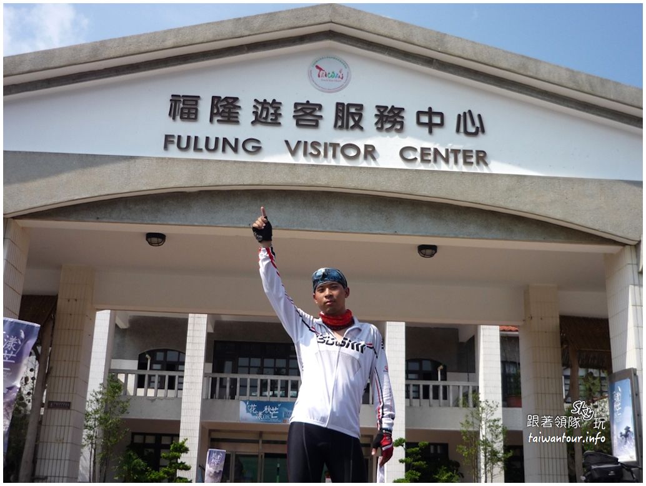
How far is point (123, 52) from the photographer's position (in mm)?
7227

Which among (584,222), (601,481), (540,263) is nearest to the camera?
(601,481)

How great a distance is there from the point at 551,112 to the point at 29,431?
25.5ft

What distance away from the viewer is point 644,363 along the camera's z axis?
6809mm

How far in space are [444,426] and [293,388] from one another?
4278 mm

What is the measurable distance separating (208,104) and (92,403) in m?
13.1

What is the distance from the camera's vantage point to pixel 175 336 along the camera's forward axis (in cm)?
2205

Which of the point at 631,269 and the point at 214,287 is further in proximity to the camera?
the point at 214,287

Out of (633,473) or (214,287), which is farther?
(214,287)

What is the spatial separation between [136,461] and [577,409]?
8892 mm

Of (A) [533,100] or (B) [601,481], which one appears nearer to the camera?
(B) [601,481]

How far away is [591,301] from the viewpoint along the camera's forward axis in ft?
34.9

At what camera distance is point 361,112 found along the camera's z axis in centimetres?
739

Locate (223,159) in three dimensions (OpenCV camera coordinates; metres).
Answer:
(-0.99, -0.83, 7.19)

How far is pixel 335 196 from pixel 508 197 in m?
1.73

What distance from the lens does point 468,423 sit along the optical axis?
1817cm

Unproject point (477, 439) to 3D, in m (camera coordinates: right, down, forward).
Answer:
(3.83, 4.89, 17.92)

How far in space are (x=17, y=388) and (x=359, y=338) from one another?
144 inches

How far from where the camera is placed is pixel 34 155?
7.13 metres

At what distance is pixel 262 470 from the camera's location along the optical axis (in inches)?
801

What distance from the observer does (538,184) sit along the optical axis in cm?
729

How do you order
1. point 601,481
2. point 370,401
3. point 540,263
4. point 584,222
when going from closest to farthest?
point 601,481, point 584,222, point 540,263, point 370,401

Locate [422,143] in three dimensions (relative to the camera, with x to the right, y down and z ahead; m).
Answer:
(1.02, -1.02, 7.36)
